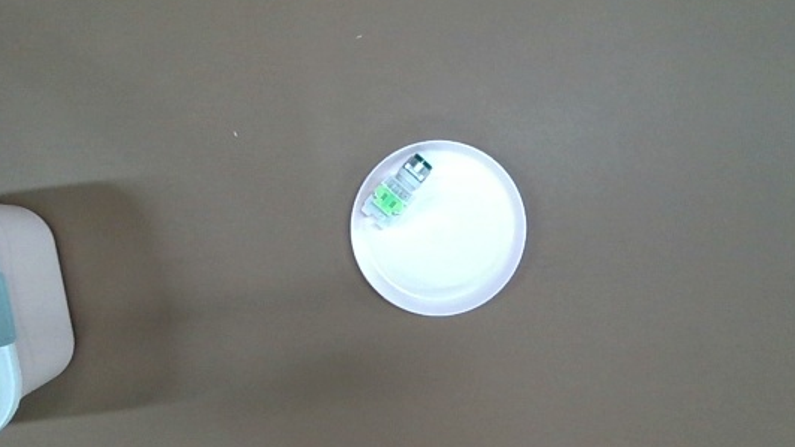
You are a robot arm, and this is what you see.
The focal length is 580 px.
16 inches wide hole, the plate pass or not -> yes
